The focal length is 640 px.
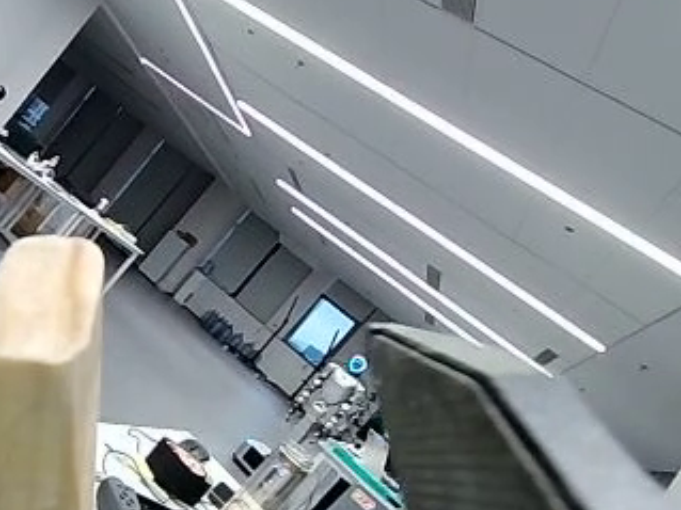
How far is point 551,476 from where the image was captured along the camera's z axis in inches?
2.37

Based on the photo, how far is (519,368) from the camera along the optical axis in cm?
7.5

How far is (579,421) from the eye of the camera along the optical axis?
67 mm

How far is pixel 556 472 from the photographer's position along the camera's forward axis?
2.38 inches

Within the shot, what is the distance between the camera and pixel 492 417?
6.7 centimetres

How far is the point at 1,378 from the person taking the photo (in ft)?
0.26

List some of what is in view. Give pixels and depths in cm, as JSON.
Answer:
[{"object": "square-topped leg", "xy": [37, 479], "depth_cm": 8.2}]
